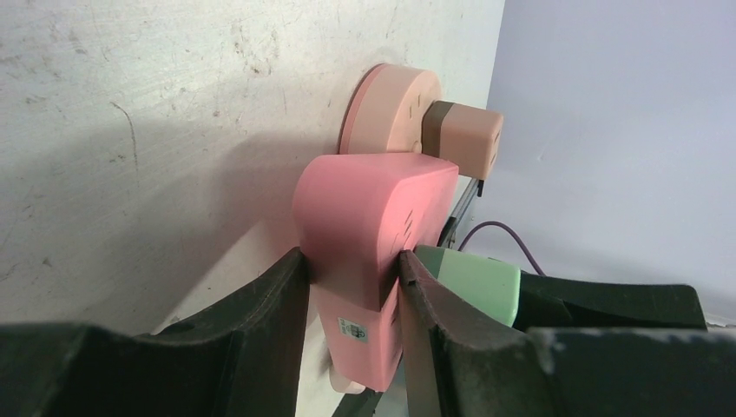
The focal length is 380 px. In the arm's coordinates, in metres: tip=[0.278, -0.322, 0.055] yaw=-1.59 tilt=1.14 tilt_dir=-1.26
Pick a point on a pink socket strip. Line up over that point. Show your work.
Pink socket strip: at (373, 218)
Where the gripper would land: (261, 225)
Offset right in the picture: about -0.018 m (measured in the arm's xy plane; from this camera angle, the point appears right of the landing spot)
Offset up in the picture: about 0.035 m
Picture right, in the arm's axes = (cos(yaw), sin(yaw)) = (cos(-1.59), sin(-1.59)) = (-0.019, -1.000)
Picture up, in the arm's axes = (-sin(yaw), cos(yaw)) = (1.000, -0.019)
Move = offset right * picture right + offset up * picture up = -0.018 * (-0.019, -1.000) + 0.035 * (1.000, -0.019) = (0.035, 0.017) m
Target = tip + move = (0.278, -0.322) + (0.035, 0.017) = (0.313, -0.305) m
Length of the move = sqrt(0.035^2 + 0.017^2) = 0.039 m
Already lined up (within 0.02 m)? 0.039 >= 0.02, so no
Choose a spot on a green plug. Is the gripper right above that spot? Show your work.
Green plug: at (473, 281)
Where the gripper would land: (261, 225)
Offset right in the picture: about 0.020 m
Offset up in the picture: about -0.013 m
Picture right, in the arm's axes = (cos(yaw), sin(yaw)) = (cos(-1.59), sin(-1.59)) = (-0.019, -1.000)
Picture up, in the arm's axes = (-sin(yaw), cos(yaw)) = (1.000, -0.019)
Move = offset right * picture right + offset up * picture up = 0.020 * (-0.019, -1.000) + (-0.013) * (1.000, -0.019) = (-0.013, -0.020) m
Target = tip + move = (0.278, -0.322) + (-0.013, -0.020) = (0.265, -0.342) m
Length of the move = sqrt((-0.013)^2 + (-0.020)^2) = 0.024 m
Lined up (within 0.02 m)? 0.024 >= 0.02, so no
